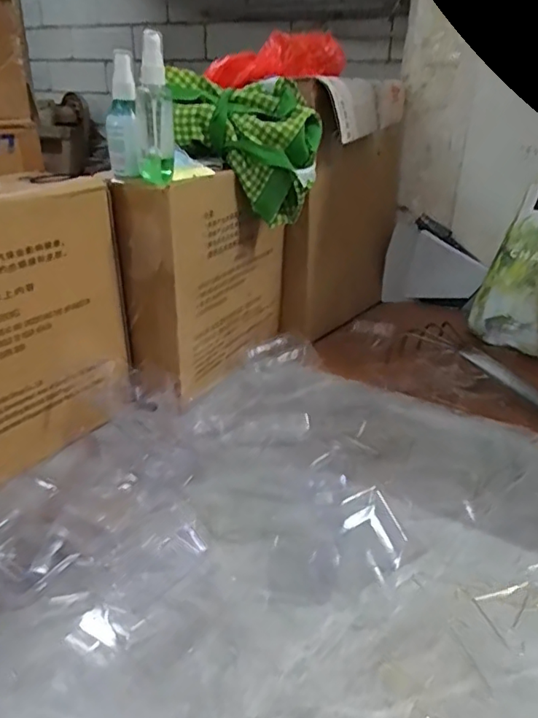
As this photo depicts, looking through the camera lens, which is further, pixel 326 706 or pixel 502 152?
pixel 502 152

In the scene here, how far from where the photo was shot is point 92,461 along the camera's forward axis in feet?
1.783

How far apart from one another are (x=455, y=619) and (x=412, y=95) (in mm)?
906

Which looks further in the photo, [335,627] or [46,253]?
[46,253]

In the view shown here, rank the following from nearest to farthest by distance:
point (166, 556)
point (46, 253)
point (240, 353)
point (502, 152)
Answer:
1. point (166, 556)
2. point (46, 253)
3. point (240, 353)
4. point (502, 152)

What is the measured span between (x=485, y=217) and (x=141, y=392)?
2.419ft

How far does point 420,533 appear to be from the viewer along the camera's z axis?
1.670 ft

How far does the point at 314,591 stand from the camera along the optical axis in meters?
0.455

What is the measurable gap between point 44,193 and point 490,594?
0.538 meters

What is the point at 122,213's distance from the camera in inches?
23.88

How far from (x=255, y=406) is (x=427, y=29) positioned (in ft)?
2.457

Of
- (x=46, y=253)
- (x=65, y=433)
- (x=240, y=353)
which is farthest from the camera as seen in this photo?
(x=240, y=353)

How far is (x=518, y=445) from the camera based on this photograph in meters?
0.653

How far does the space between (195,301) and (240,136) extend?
20.7cm

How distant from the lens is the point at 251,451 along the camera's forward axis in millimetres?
608

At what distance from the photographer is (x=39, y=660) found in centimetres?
39.1

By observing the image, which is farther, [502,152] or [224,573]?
[502,152]

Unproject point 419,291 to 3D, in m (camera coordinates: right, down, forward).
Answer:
(0.301, -0.135, 1.103)

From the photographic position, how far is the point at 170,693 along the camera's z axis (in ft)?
1.216

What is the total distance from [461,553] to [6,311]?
0.472m

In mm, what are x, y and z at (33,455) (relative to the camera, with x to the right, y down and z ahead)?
(-249, 102, 584)

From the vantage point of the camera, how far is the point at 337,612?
43.5 cm

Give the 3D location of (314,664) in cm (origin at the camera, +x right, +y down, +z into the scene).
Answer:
(3.3, 21.8, 39.4)
